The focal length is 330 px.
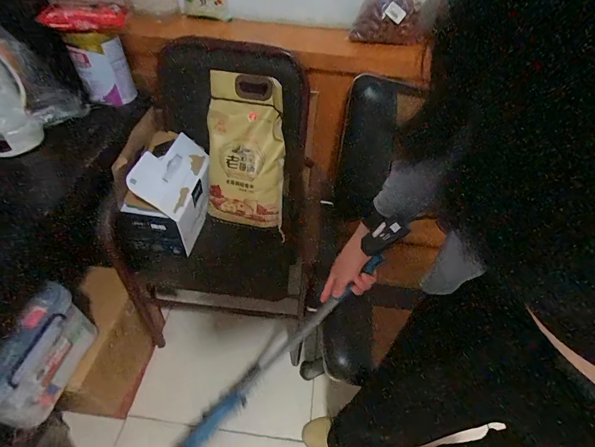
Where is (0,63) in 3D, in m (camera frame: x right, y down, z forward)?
(-0.579, -0.312, 0.638)

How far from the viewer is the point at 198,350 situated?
1.351 metres

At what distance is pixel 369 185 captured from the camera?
1.055m

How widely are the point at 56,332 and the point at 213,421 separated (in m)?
0.576

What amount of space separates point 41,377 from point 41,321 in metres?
0.139

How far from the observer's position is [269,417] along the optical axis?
1143mm

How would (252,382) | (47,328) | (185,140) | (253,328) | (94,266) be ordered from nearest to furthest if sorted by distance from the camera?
(47,328) < (94,266) < (185,140) < (252,382) < (253,328)

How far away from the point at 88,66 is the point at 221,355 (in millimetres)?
1101

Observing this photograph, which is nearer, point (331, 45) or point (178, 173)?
point (178, 173)

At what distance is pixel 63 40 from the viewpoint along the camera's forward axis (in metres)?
0.773

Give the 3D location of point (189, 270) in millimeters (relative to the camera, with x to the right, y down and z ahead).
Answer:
(-331, 143, 1003)

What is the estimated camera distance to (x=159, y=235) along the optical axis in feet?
2.987

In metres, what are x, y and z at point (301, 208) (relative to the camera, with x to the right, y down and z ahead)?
(0.015, -0.048, 1.044)

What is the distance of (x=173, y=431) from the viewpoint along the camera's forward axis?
3.682 feet

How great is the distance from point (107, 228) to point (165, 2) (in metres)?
0.704

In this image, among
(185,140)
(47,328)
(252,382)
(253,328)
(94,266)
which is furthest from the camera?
(253,328)

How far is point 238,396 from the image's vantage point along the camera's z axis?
3.759 ft

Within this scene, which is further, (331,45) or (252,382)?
(252,382)

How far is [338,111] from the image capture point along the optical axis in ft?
3.429

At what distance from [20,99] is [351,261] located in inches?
29.86

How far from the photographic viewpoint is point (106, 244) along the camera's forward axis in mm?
882

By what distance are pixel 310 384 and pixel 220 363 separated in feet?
1.278
